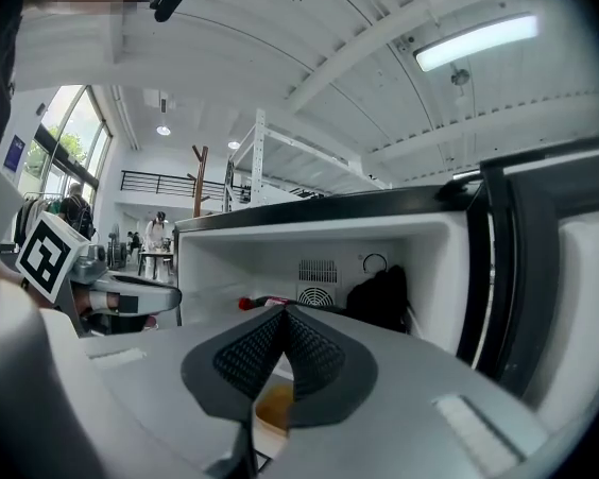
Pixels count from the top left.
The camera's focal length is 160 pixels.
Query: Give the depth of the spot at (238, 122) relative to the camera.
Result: 350.7 centimetres
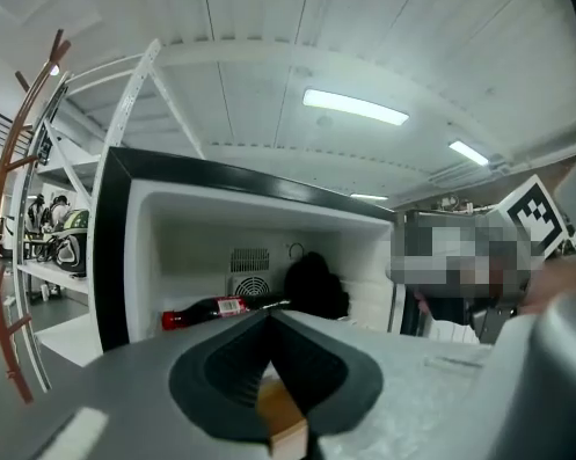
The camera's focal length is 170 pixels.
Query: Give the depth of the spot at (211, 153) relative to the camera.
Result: 285.2 centimetres
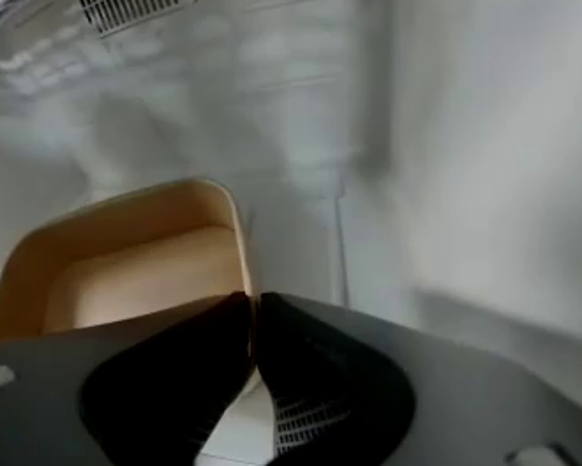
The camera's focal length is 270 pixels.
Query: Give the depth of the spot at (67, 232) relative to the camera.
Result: 13.7 centimetres
